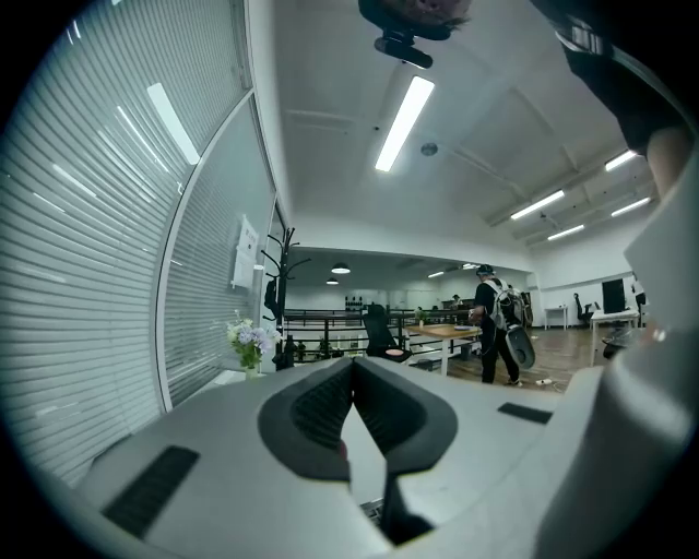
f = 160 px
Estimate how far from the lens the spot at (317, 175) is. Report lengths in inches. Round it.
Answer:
approximately 108 inches
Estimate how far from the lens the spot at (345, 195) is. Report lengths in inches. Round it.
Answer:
approximately 114 inches
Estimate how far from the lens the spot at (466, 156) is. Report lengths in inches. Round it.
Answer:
approximately 82 inches
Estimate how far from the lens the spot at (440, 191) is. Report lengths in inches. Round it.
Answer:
approximately 119 inches
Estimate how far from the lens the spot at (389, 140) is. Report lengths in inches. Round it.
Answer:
approximately 55 inches
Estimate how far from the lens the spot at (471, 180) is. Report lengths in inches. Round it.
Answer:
approximately 101 inches
